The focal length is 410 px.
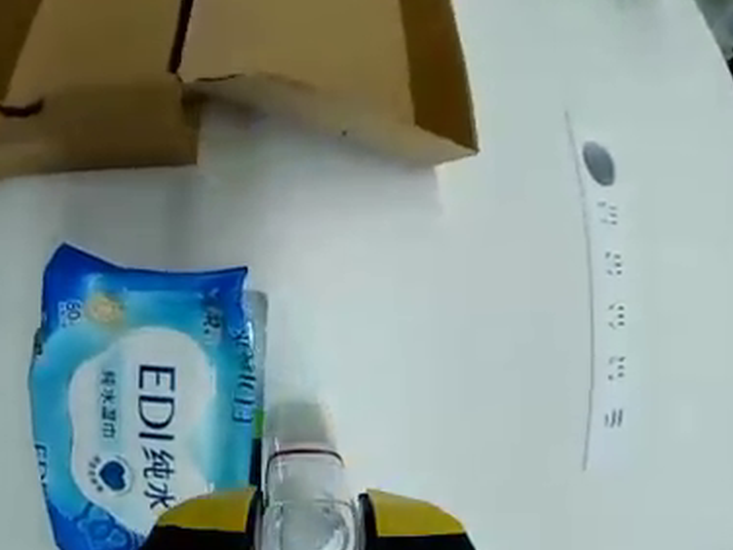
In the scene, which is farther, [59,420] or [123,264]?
[123,264]

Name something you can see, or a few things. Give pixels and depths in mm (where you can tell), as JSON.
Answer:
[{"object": "power strip", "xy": [607, 285], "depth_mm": 298}, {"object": "wipes pack", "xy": [147, 402], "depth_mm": 163}, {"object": "small clear bottle", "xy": [307, 490]}]

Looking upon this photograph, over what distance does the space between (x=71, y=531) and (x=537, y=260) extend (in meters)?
0.335

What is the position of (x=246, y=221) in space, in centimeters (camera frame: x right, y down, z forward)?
(-6.7, -3.1, 22.4)

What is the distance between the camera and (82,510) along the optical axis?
145mm

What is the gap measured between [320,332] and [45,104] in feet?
0.603

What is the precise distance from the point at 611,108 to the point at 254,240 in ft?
1.179

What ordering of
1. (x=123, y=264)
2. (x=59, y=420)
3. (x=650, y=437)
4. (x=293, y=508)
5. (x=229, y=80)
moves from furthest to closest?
(x=650, y=437)
(x=123, y=264)
(x=59, y=420)
(x=229, y=80)
(x=293, y=508)

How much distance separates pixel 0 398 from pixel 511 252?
34.5 centimetres

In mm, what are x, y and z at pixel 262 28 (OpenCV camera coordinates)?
(-45, -119, 167)

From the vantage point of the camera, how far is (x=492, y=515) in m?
0.247

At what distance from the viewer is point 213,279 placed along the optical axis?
0.581 feet

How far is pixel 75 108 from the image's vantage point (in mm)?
133

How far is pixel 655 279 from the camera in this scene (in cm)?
32.2

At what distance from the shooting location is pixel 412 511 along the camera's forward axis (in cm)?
9.1

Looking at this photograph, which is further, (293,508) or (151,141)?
(151,141)

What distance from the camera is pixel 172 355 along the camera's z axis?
169mm

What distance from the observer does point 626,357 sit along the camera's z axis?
29.9 centimetres
